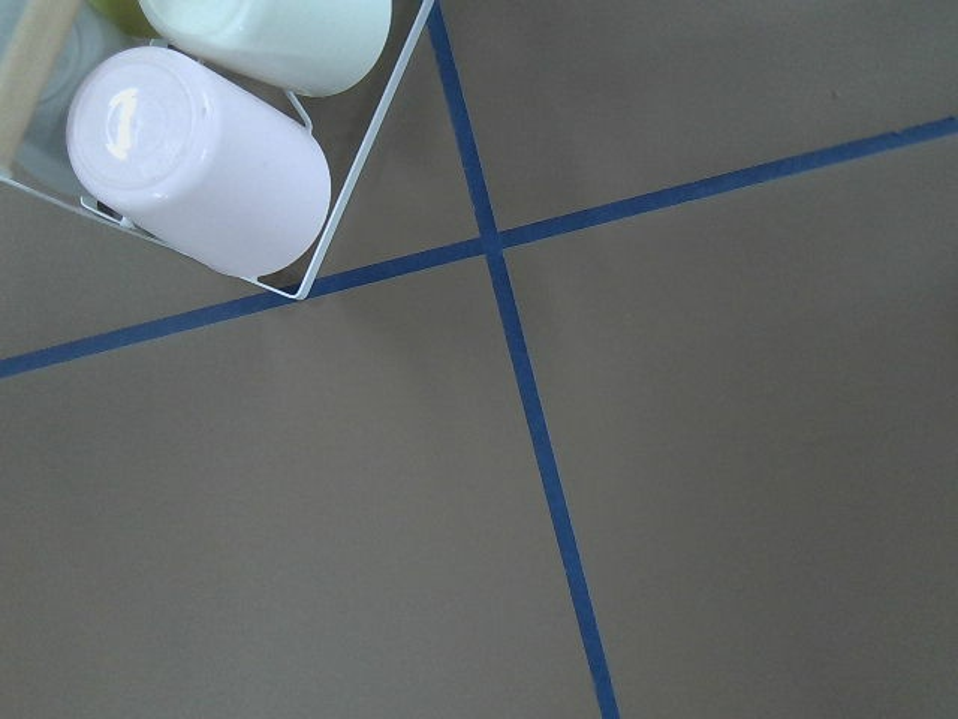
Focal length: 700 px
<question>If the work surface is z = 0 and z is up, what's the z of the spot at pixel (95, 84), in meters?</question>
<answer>around 0.158 meters</answer>
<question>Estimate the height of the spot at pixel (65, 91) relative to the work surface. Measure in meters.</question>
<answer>around 0.152 meters</answer>
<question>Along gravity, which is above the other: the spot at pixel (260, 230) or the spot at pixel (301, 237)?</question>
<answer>the spot at pixel (260, 230)</answer>
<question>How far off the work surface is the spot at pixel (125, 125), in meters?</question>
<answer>around 0.160 meters</answer>
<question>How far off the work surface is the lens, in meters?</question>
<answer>around 0.390 meters</answer>
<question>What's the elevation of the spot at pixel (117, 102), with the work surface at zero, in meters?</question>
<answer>around 0.160 meters</answer>
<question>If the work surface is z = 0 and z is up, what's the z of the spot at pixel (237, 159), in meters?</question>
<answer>around 0.147 meters</answer>
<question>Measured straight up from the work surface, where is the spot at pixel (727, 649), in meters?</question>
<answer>around 0.000 meters</answer>
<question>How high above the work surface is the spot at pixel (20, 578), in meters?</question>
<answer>around 0.000 meters</answer>
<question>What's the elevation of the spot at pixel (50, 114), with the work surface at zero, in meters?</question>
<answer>around 0.151 meters</answer>
